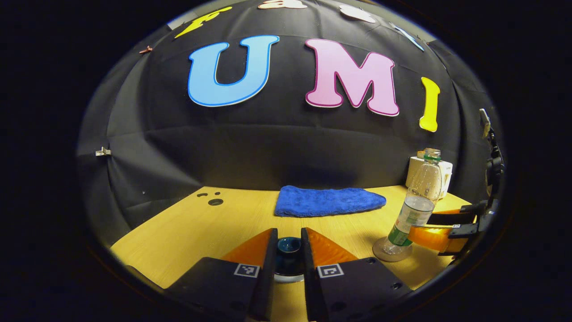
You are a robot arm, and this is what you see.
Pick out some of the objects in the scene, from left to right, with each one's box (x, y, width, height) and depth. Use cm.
- blue letter U: [188, 35, 91, 72], 34.6 cm
- blue towel: [275, 186, 111, 31], 43.1 cm
- pink letter M: [306, 39, 93, 77], 32.4 cm

